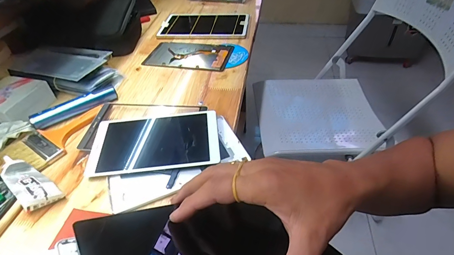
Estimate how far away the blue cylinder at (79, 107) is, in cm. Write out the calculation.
Edge pixels: (31, 124), (115, 90)
True size ≈ 17.3 cm
Apparent size = sqrt((115 - 31)^2 + (124 - 90)^2) = 91 px
Focal length ≈ 280 px
Distance = focal length * true size / apparent size = 280 * 17.3 / 91 = 53.2 cm
